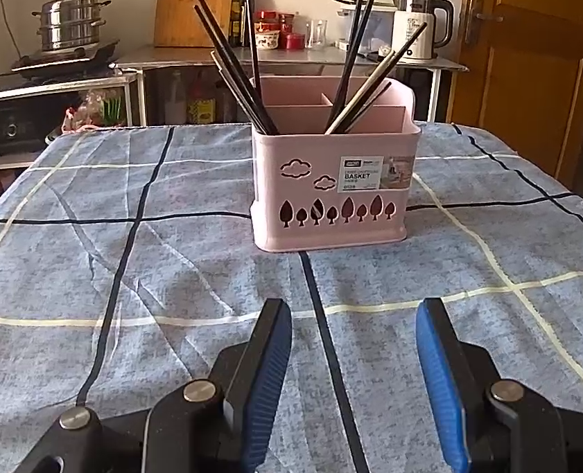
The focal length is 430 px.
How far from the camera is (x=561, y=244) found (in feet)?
1.273

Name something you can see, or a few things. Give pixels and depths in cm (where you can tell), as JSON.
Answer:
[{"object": "cutting board", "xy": [184, 11]}, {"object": "pink plastic utensil basket", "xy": [331, 179], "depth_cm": 36.9}, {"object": "steel counter", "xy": [293, 55], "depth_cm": 140.8}, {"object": "blue checked cloth", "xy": [154, 269], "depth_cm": 36.1}, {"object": "kettle", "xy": [406, 27]}, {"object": "steamer pot", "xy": [71, 19], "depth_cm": 122.2}]

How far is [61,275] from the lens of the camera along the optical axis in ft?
1.137

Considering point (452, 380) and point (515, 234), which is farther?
point (515, 234)

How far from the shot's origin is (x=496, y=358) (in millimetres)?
270

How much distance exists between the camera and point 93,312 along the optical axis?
31.0 centimetres

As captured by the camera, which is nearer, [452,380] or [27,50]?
[452,380]

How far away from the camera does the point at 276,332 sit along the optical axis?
0.363ft

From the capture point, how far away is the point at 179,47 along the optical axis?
61.33 inches

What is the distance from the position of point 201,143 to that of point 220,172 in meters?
0.126

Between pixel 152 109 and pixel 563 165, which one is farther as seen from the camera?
pixel 563 165

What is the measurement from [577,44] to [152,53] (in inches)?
69.55

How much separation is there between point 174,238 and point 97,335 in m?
0.138

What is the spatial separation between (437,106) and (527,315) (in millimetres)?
1411

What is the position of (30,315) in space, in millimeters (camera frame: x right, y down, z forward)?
(-218, 68, 301)

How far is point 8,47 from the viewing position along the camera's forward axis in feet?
4.596

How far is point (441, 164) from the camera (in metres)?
0.577

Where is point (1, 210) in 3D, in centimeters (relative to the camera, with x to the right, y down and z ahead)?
(-36.0, -2.2, 43.6)
